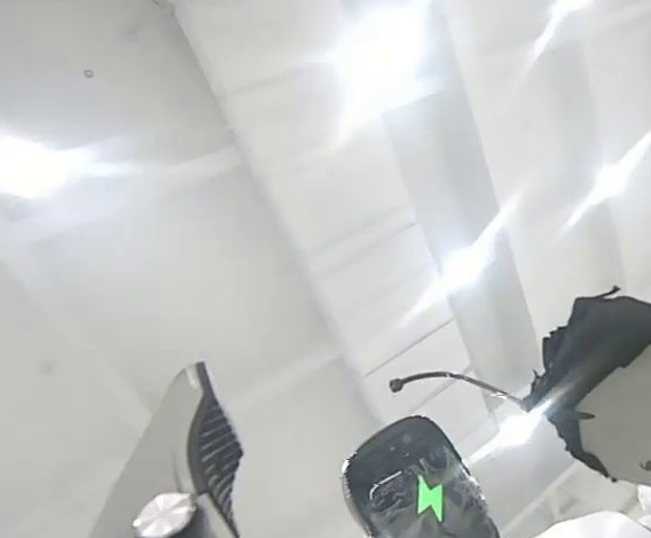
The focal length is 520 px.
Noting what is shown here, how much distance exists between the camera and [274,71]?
14.831ft

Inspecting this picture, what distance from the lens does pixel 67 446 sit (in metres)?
4.099

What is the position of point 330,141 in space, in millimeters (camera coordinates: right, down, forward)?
(117, -1069, 4713)

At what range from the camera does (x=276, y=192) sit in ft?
15.259

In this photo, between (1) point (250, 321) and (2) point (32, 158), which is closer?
(2) point (32, 158)

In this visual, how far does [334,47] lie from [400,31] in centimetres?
68.8

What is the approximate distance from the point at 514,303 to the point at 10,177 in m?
4.563

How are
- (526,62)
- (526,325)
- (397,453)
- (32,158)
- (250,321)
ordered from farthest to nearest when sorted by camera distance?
1. (526,325)
2. (526,62)
3. (250,321)
4. (32,158)
5. (397,453)

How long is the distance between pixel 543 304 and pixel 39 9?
492.2 cm

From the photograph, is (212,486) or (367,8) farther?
(367,8)

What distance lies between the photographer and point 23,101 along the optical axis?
412.0 cm

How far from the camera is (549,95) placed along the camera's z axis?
204.88 inches

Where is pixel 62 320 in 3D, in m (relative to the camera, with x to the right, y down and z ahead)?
(-1.709, 0.404, 4.105)

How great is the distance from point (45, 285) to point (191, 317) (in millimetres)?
928

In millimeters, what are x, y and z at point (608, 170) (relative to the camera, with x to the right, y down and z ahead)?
(3252, -1152, 5412)

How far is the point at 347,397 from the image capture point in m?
4.965

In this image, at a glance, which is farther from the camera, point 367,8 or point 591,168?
point 591,168

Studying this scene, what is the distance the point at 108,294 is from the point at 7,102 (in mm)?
1325

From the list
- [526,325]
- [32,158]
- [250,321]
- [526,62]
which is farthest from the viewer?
[526,325]

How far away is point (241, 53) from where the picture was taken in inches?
174.78

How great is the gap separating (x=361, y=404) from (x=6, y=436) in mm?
2631

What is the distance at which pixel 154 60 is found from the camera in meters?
4.297

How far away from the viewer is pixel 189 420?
10.6 centimetres
